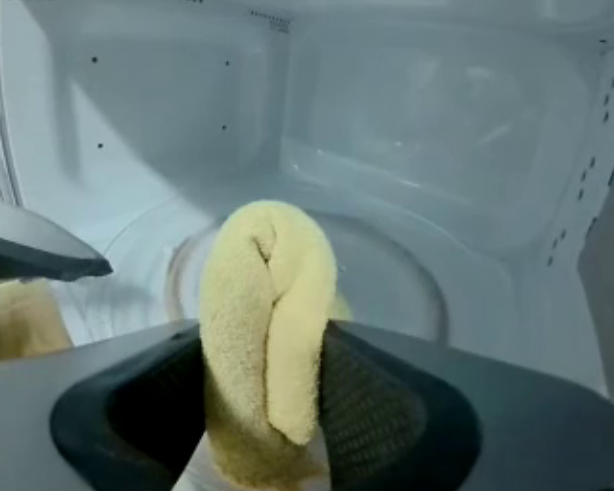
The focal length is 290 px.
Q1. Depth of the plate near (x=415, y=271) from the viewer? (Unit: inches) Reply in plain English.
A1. It's roughly 8.0 in from the lens.

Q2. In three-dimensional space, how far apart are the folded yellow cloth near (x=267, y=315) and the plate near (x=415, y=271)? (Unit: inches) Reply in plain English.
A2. The distance is about 5.7 in.

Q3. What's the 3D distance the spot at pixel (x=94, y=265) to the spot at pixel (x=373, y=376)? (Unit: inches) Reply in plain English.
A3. They're about 4.9 in apart.

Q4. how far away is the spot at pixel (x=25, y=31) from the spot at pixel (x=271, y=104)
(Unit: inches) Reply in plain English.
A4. Approximately 9.4 in.

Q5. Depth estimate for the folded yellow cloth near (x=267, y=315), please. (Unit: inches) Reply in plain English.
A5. It's about 3.5 in away.

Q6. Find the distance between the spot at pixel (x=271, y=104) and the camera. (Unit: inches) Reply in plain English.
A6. Somewhere near 11.3 in.

